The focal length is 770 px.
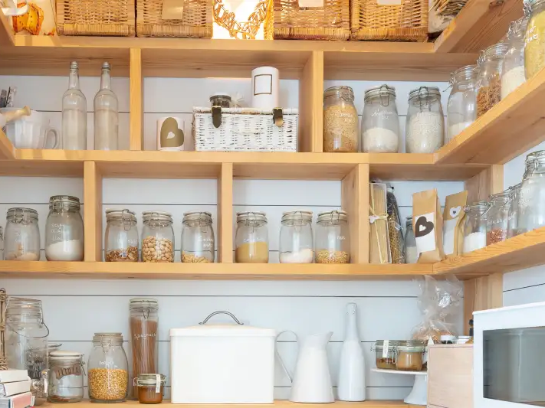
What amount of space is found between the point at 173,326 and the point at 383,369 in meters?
0.73

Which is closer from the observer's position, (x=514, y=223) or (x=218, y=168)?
(x=514, y=223)

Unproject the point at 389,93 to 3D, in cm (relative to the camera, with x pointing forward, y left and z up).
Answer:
(256, -39, 37)

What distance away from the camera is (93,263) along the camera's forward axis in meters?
2.38

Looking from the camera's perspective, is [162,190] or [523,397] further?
[162,190]

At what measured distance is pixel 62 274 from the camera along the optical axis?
247 cm

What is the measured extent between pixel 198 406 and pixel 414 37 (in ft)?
4.52

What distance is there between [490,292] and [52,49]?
1622 mm

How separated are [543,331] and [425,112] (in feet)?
4.37

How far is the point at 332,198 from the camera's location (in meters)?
2.74

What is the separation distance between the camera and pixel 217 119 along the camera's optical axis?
8.10 feet

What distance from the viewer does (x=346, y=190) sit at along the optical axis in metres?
2.67

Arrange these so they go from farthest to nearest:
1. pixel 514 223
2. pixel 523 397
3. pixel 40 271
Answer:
pixel 40 271
pixel 514 223
pixel 523 397

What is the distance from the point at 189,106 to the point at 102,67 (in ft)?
1.12

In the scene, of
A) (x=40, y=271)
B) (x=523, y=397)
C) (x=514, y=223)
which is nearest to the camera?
(x=523, y=397)

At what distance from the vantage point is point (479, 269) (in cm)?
228

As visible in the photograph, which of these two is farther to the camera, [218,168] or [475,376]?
[218,168]

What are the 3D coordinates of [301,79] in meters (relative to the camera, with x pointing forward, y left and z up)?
(2.77, -0.10, 0.45)

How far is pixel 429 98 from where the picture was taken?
8.25 feet

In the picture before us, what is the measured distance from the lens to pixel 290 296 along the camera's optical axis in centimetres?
269

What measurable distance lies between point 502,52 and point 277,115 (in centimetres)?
74

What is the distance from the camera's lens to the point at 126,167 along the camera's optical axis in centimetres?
253

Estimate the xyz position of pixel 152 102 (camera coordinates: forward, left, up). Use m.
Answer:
(2.73, 0.43, 0.36)
